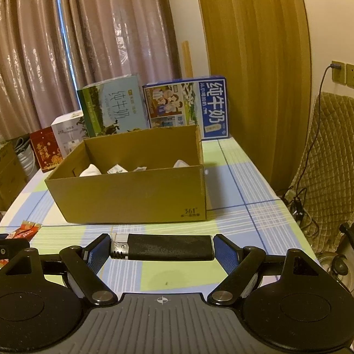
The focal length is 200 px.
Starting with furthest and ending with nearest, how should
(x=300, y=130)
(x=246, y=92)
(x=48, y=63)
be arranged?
(x=48, y=63) > (x=300, y=130) > (x=246, y=92)

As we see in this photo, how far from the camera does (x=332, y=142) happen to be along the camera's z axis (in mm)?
614

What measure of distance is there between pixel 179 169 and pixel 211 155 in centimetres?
31.4

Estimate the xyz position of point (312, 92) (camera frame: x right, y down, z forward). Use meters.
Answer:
(0.636, -0.402, 0.736)

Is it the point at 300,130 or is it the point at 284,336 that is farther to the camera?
the point at 300,130

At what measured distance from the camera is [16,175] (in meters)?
1.142

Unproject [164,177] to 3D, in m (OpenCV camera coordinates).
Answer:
(-0.022, 0.001, 0.347)

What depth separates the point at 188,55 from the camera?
93.8 cm

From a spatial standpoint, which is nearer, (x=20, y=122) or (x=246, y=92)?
(x=246, y=92)

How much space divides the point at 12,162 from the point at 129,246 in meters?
1.521

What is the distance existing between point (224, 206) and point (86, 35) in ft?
5.018

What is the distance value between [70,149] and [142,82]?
3.244 feet

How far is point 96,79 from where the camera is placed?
1345 mm

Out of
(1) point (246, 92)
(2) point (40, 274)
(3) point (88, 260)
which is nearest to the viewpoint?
(2) point (40, 274)

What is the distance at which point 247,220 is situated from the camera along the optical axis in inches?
15.41

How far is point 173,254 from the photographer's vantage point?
0.417ft

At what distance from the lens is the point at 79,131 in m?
0.630

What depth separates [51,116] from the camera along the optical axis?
4.671 ft

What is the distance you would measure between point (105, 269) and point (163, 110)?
1.738 feet

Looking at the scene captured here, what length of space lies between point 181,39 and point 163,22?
31.2cm

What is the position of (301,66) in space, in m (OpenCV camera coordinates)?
(0.557, -0.493, 0.681)

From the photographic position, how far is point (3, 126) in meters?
1.394
